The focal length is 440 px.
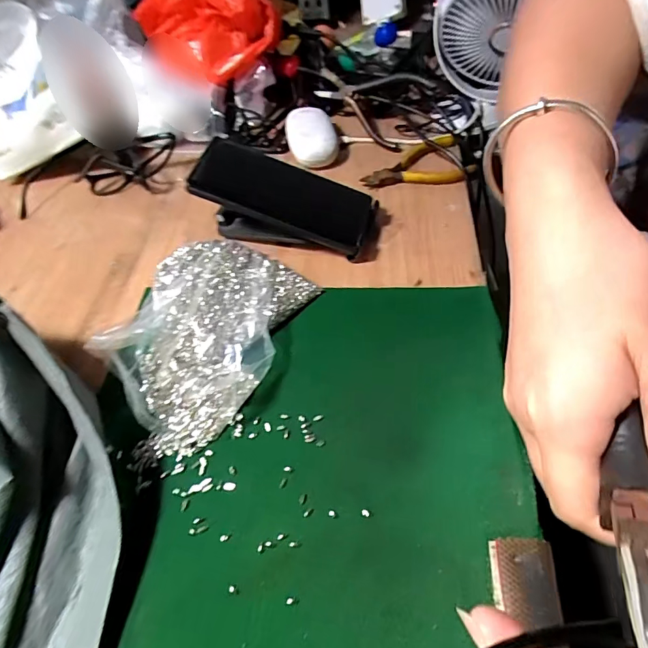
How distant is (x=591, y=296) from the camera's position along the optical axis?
0.146 metres

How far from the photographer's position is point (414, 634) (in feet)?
0.798

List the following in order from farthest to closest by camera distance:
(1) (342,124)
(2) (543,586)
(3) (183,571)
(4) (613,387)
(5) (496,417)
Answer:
(1) (342,124), (5) (496,417), (3) (183,571), (2) (543,586), (4) (613,387)

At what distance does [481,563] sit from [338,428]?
0.119 m

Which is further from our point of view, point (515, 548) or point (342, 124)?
point (342, 124)

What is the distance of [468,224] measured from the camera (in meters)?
0.433

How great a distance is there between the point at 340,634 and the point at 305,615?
0.85 inches

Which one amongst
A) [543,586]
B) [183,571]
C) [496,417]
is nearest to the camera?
[543,586]

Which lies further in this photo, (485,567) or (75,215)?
(75,215)

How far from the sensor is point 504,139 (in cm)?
20.4

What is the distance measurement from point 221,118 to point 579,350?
1.683 feet

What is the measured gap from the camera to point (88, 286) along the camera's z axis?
434 mm

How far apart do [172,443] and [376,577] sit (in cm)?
16.5

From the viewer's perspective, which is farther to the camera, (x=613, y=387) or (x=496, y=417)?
(x=496, y=417)

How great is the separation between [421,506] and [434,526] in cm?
1.4

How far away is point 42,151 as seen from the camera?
508 mm

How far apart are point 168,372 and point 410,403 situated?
0.189 m

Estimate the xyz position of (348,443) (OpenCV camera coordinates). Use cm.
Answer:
(1.7, 8.3, 30.9)

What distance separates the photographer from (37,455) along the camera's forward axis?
28.3 cm

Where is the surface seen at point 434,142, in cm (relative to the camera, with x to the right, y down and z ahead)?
(12.6, -20.8, 50.8)

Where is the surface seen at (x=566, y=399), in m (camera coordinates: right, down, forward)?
(0.078, 0.024, 0.142)

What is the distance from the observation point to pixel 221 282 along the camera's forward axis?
37.2 centimetres

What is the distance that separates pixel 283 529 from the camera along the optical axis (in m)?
0.279
